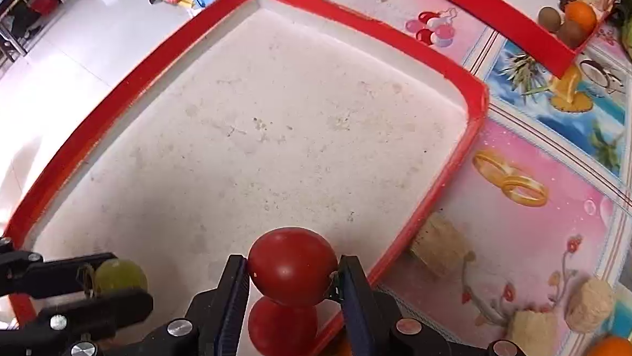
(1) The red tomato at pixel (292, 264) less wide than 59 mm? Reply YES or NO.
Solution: YES.
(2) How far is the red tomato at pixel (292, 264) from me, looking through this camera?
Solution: Roughly 108 mm.
